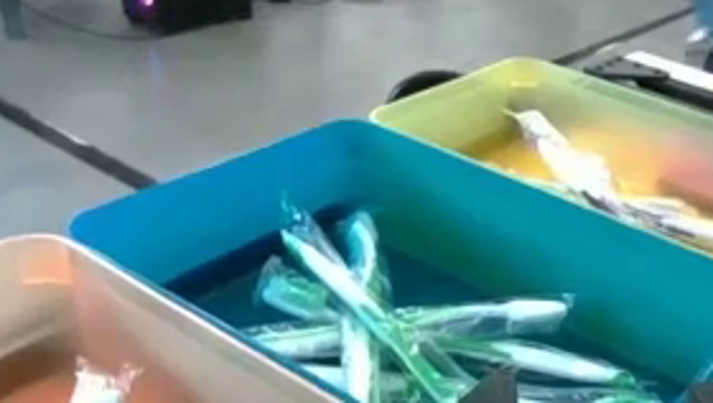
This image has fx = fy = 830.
**Which is nearer to us in this shot, the spot at pixel (x=622, y=133) or the spot at pixel (x=100, y=309)? Reply in plain English.**
The spot at pixel (x=100, y=309) sits closer.

**Estimate, in the real 3D scene, the distance from the spot at pixel (x=622, y=133) to the spot at pixel (x=100, y=309). Reply in plain English.**
About 0.374 m.

**Which of these two is further from the camera: the spot at pixel (x=291, y=98), the spot at pixel (x=182, y=235)? Reply in plain English.**
The spot at pixel (x=291, y=98) is the farther one.

**Determine whether the spot at pixel (x=648, y=70) is positioned farther from the camera than the spot at pixel (x=337, y=49). Yes or no?**
No

**Estimate the camera's range to the spot at pixel (x=640, y=215). Reply in plain English.**
About 0.488 m.

